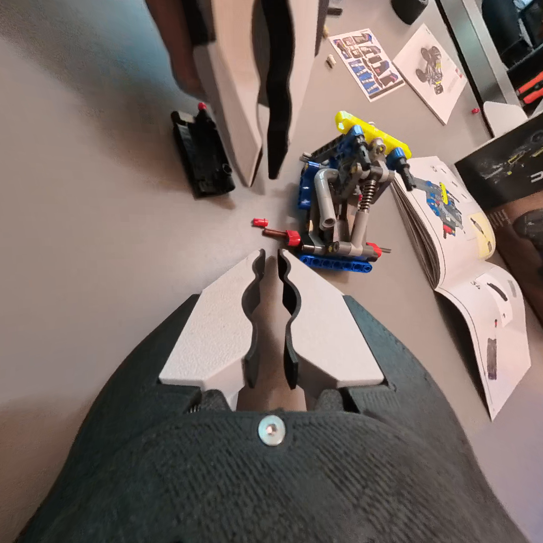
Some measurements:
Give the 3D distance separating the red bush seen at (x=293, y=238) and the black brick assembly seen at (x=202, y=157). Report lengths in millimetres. about 79 millimetres
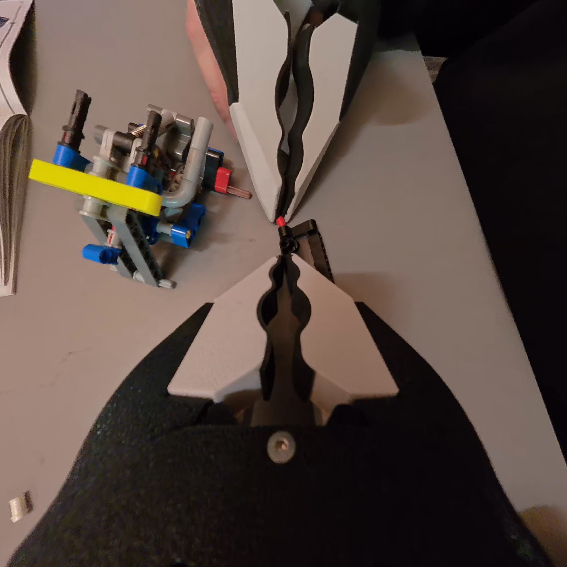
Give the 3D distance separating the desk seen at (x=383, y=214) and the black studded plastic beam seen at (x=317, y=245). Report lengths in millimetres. about 54 millimetres
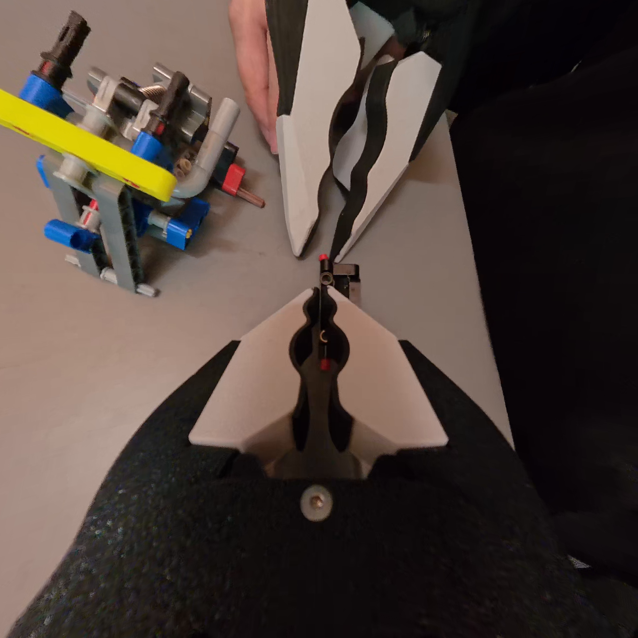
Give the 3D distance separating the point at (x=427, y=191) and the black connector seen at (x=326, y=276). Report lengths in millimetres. about 119 millimetres
